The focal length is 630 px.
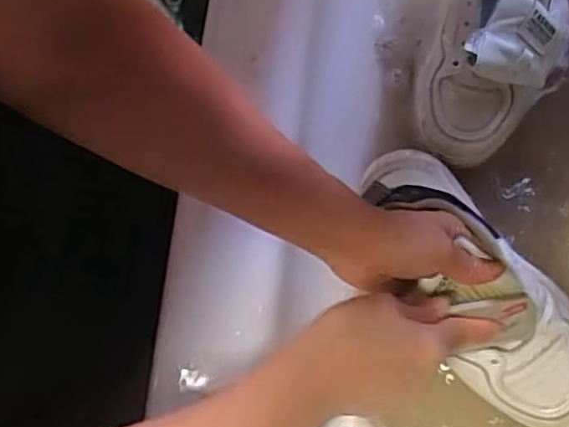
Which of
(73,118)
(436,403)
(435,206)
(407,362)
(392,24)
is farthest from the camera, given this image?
(392,24)

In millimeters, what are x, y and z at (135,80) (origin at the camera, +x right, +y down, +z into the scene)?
(-67, -63, 310)

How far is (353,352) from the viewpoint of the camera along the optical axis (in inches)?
14.37

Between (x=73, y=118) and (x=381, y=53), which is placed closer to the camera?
(x=73, y=118)

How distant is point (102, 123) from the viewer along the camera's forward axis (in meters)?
0.334

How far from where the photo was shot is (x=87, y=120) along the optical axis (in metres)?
0.331

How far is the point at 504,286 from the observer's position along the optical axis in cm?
44.6

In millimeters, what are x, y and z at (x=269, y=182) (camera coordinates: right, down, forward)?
(-7, -19, 372)

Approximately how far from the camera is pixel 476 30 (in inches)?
18.78

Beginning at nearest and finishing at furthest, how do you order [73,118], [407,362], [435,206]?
1. [73,118]
2. [407,362]
3. [435,206]

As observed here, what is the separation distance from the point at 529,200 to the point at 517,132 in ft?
0.208

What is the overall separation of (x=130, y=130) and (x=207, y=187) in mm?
58

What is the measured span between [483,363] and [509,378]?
0.071 ft

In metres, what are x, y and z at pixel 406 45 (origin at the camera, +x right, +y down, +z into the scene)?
(0.114, -0.160, 0.580)

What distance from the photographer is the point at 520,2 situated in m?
0.470

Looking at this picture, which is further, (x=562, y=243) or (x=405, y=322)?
(x=562, y=243)

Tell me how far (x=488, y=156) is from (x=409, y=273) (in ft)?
0.592

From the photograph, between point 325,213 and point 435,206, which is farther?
point 435,206

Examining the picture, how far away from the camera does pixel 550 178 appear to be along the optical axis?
20.75 inches

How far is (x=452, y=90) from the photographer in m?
0.510

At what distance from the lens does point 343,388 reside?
0.363m

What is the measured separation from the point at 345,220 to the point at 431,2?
27.8 centimetres

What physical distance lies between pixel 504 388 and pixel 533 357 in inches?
1.31
